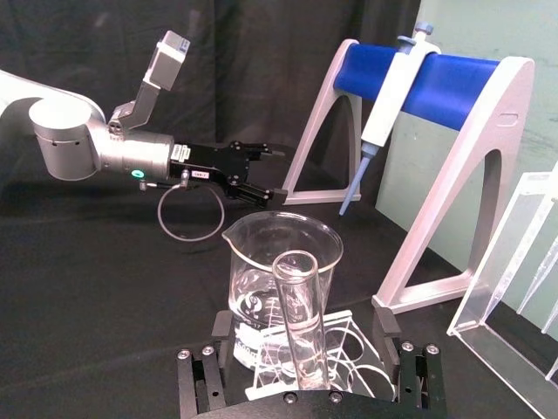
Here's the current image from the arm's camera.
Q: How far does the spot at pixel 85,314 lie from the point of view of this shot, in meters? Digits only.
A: 0.341
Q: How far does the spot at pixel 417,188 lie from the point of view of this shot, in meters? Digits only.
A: 0.922
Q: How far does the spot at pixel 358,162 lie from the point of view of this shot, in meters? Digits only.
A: 0.637
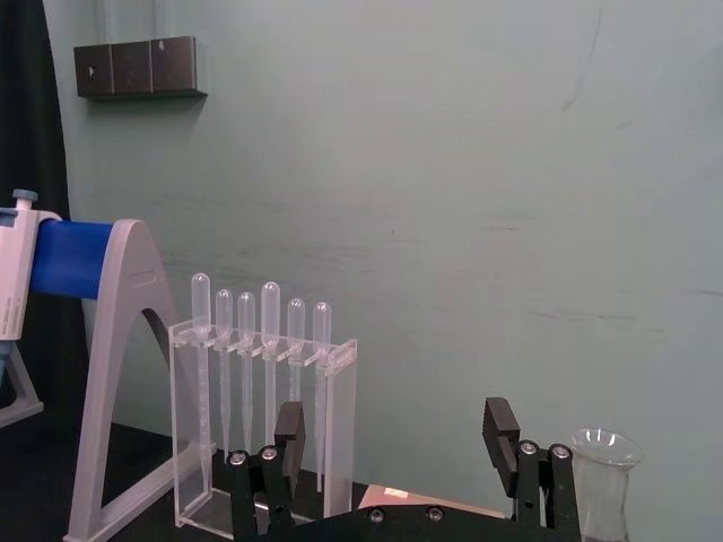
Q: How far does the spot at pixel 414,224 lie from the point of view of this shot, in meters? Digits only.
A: 0.698
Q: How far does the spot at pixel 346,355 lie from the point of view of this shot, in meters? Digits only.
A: 0.343
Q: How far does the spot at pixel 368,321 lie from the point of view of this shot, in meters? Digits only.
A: 0.748
